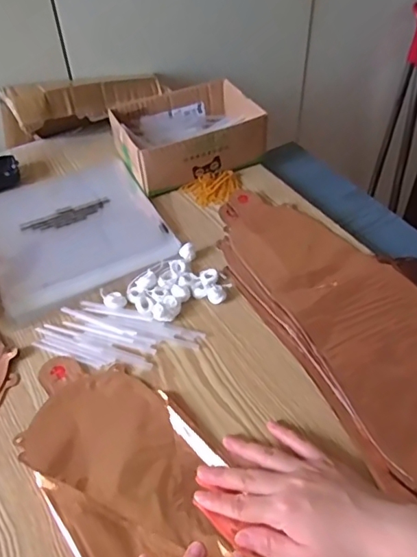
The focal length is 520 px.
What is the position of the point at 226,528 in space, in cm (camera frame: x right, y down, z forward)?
(1.4, 19.4, 40.3)

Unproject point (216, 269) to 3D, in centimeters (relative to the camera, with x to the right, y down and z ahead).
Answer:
(0.9, -1.0, 58.9)

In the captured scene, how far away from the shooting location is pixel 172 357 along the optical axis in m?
0.512

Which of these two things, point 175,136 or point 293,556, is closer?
point 293,556

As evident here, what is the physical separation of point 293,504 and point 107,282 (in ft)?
1.014

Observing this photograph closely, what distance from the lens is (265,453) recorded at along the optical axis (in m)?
0.425

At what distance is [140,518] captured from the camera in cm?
40.8

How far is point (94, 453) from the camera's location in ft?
1.458

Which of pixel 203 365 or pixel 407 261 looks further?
pixel 407 261

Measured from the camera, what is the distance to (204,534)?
1.313 ft

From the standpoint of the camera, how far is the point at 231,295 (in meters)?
0.561

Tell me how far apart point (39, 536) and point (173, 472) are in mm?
114

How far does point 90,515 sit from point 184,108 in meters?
0.567

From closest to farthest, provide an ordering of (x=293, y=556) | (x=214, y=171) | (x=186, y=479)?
(x=293, y=556) < (x=186, y=479) < (x=214, y=171)

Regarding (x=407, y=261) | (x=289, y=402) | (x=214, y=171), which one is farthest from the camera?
(x=214, y=171)

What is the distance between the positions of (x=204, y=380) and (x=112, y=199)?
0.950 feet

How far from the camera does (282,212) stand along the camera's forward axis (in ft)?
2.139

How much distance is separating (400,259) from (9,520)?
485mm

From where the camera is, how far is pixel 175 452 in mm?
442

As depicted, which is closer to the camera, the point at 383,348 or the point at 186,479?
the point at 186,479

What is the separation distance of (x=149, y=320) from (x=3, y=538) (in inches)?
9.03

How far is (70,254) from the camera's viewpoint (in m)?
0.609

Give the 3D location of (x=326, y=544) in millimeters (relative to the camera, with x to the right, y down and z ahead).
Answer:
(82, 184, 361)
